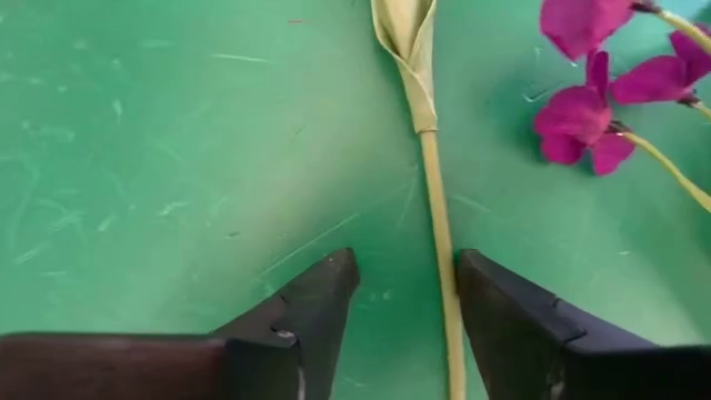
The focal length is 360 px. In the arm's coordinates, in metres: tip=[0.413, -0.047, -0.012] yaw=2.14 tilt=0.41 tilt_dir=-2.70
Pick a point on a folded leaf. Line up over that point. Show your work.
Folded leaf: at (408, 40)
Going straight down, the gripper lands at: (392, 266)
Error right in the picture ≈ 0.003 m
Error up in the picture ≈ 0.064 m
Picture right, in the arm's axes = (cos(yaw), sin(yaw)) = (cos(2.14), sin(2.14)) = (-0.539, 0.842)
Picture up, in the arm's axes = (-sin(yaw), cos(yaw)) = (-0.842, -0.539)
Move = error right · picture right + error up · picture up = 0.003 · (-0.539, 0.842) + 0.064 · (-0.842, -0.539) = (-0.056, -0.032) m
Target = tip + move = (0.413, -0.047) + (-0.056, -0.032) = (0.357, -0.079) m
Distance to move = √((-0.056)² + (-0.032)²) = 0.064 m
Lined up to begin with (within 0.02 m)? 0.064 ≥ 0.02, so no
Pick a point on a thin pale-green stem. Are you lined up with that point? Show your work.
Thin pale-green stem: at (437, 211)
Going straight down, the gripper lands at: (392, 266)
Error right in the picture ≈ 0.012 m
Error up in the picture ≈ 0.016 m
Picture right, in the arm's axes = (cos(yaw), sin(yaw)) = (cos(2.14), sin(2.14)) = (-0.539, 0.842)
Picture up, in the arm's axes = (-sin(yaw), cos(yaw)) = (-0.842, -0.539)
Move = error right · picture right + error up · picture up = 0.012 · (-0.539, 0.842) + 0.016 · (-0.842, -0.539) = (-0.020, 0.001) m
Target = tip + move = (0.413, -0.047) + (-0.020, 0.001) = (0.393, -0.046) m
Distance to move = √((-0.020)² + 0.001²) = 0.02002 m
Lined up (within 0.02 m)? 0.02002 ≥ 0.02, so no
